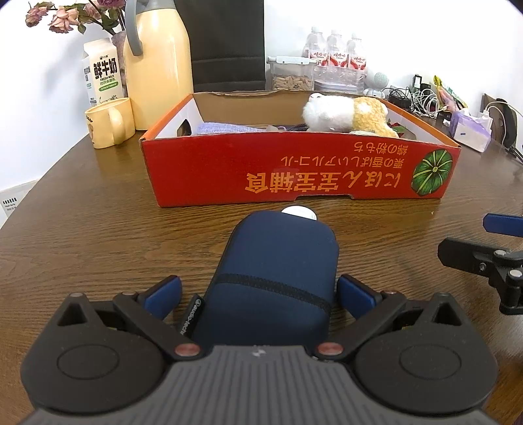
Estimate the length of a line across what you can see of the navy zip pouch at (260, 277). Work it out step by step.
Physical span ≈ 7.0 cm
Edges: (212, 278), (335, 277)
Span in the image = √((335 − 212)² + (278 − 277)²) = 123 px
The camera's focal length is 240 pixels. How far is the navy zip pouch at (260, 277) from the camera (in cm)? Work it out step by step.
Distance from the camera = focal length × physical span / span in the image = 240 × 7.0 / 123 = 13.7 cm
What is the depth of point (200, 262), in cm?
17.6
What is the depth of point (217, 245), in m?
0.19
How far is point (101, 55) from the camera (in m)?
0.37
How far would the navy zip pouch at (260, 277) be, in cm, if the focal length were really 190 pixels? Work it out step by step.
Distance from the camera = focal length × physical span / span in the image = 190 × 7.0 / 123 = 10.8 cm
